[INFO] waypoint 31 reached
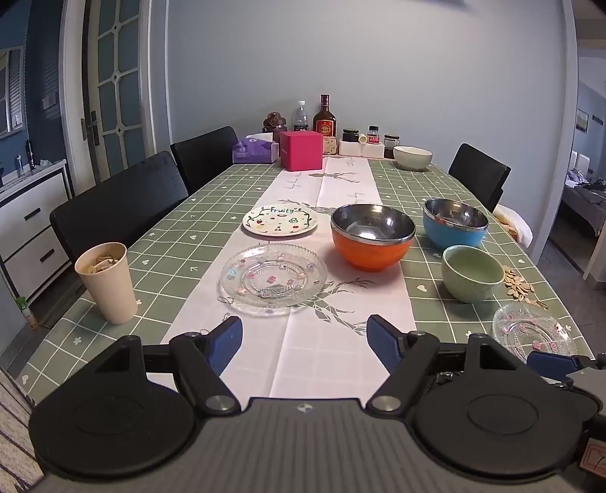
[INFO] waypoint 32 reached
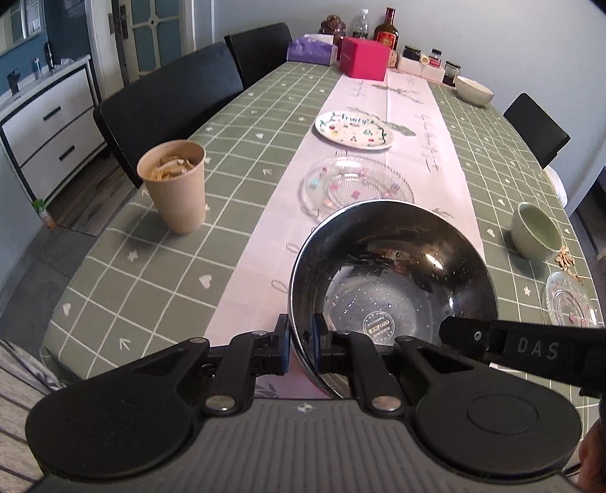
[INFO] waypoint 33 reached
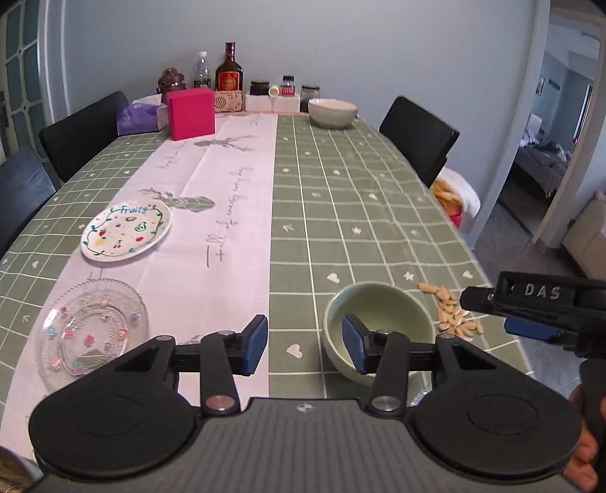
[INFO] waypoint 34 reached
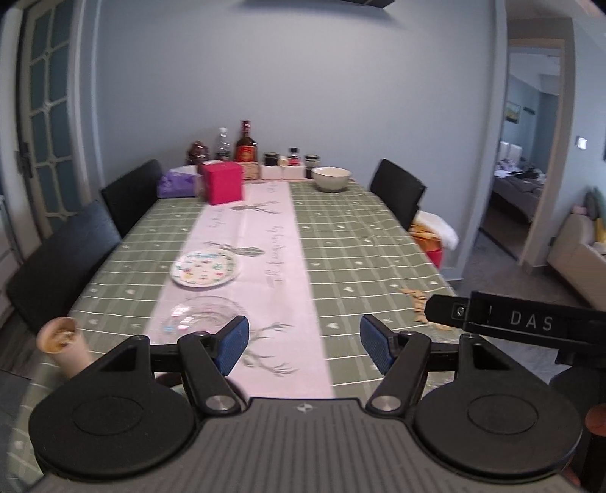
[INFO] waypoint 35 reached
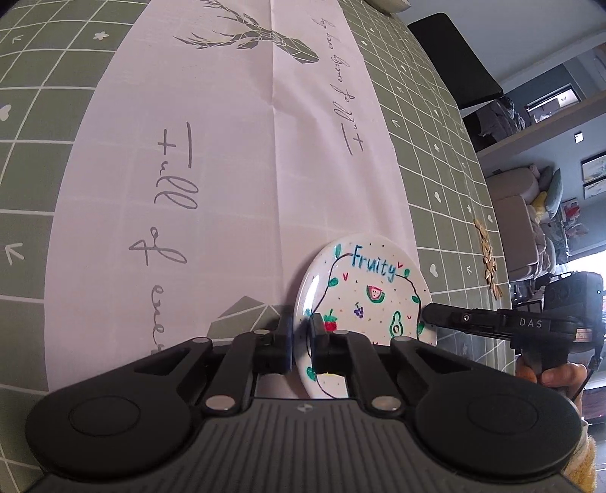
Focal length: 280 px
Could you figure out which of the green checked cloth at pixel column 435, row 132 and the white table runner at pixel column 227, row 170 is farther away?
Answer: That's the green checked cloth.
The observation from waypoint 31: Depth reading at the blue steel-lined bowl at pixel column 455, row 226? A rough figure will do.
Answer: 405 mm or so.
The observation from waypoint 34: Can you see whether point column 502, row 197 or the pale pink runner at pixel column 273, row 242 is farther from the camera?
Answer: Point column 502, row 197 is the more distant one.
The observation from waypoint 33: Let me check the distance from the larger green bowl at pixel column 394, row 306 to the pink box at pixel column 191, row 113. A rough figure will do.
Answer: 646 mm or so.
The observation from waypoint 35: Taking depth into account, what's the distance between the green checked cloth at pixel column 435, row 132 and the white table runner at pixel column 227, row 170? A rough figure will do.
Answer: Roughly 365 mm.
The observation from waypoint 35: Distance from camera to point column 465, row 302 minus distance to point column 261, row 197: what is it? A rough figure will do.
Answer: The gap is 122 mm.
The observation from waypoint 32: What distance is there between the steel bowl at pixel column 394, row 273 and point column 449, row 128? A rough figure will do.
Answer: Around 567 mm, point to point.
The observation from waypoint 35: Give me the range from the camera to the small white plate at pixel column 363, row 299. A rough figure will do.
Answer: Roughly 198 mm.
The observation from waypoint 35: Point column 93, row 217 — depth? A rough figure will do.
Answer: It's about 121 mm away.
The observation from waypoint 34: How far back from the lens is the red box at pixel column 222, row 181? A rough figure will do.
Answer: Close to 875 mm.
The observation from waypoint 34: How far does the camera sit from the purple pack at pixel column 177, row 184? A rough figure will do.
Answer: It's roughly 928 mm from the lens.
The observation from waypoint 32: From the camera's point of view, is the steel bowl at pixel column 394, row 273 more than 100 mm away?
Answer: Yes
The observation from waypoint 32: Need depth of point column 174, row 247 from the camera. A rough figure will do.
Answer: About 295 mm from the camera.
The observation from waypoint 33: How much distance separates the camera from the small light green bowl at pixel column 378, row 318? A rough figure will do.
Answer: 265 mm or so.
